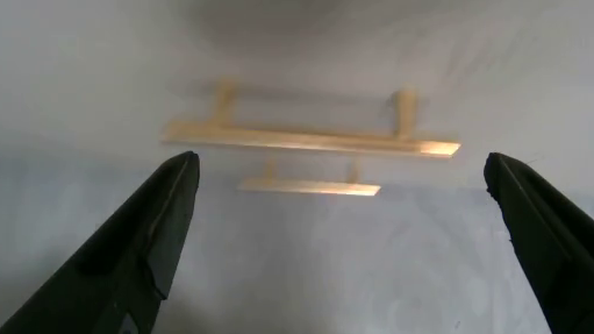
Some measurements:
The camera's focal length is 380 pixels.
Operator: Please give distance of the spot at pixel (297, 295) from the spot at pixel (293, 326). (Unit: cm) Digits only.
Robot: 4.6
Operator: How far from the camera would you say the spot at pixel (278, 271) is (cm)? Digits only.
Robot: 57.2
Operator: How far is the spot at pixel (73, 175) from where the picture was taken (cm)? Digits only.
Robot: 61.4
Operator: How far does the camera sit from the spot at pixel (121, 192) (cm)? Digits only.
Robot: 61.0
Operator: What's the camera's distance to the spot at pixel (292, 203) (cm)? Digits only.
Robot: 58.7
Operator: From this vantage point, how far off is the spot at pixel (297, 295) (cm)? Digits only.
Robot: 56.6
Operator: Length of the straight line joining the spot at pixel (456, 227) and the spot at pixel (278, 271) (cm)? Digits only.
Robot: 27.9
